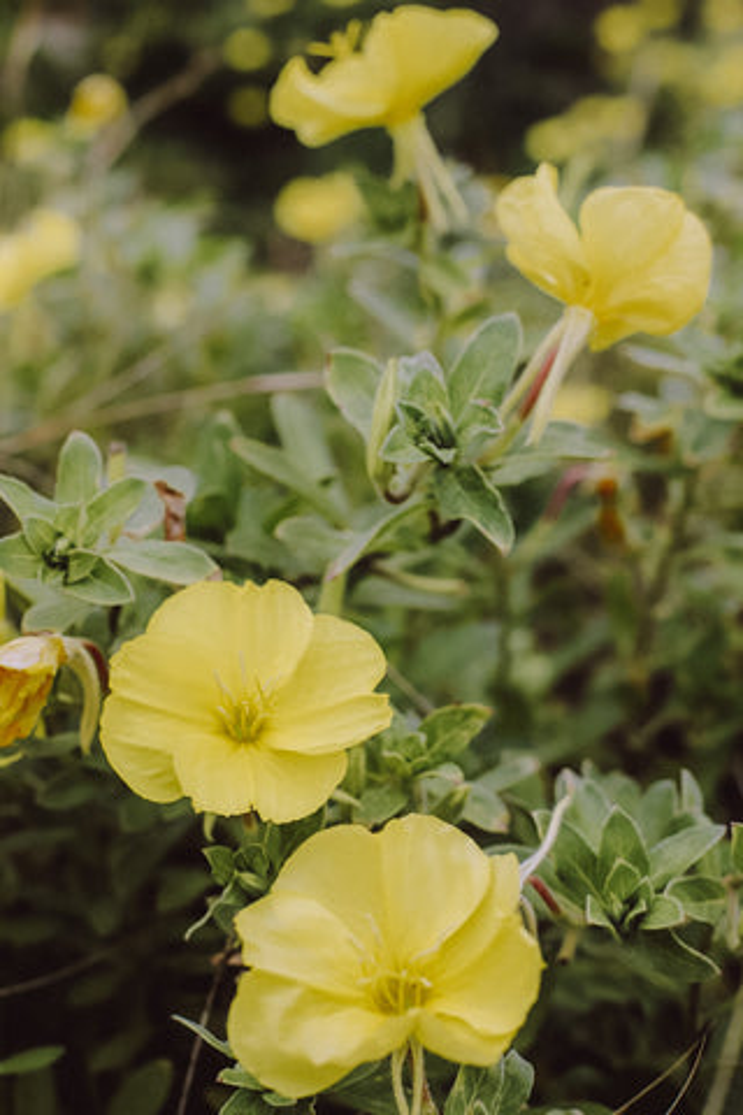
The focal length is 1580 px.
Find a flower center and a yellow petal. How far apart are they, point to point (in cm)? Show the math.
Flower center: at (244, 711), depth: about 31.6 cm
Yellow petal: at (305, 1034), depth: about 27.9 cm
Offset in the image plane: about 5.5 cm
Depth offset = 31.6 - 27.9 = 3.7 cm
Straight-line distance = sqrt(offset in the image plane^2 + depth offset^2) = sqrt(5.5^2 + 3.7^2) = 6.6 cm
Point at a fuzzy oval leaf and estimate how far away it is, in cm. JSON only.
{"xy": [163, 560], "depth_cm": 33.0}
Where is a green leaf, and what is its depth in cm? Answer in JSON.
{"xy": [284, 472], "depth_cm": 38.5}
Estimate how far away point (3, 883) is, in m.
0.399
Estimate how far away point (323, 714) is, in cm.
31.4
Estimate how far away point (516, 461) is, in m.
0.346
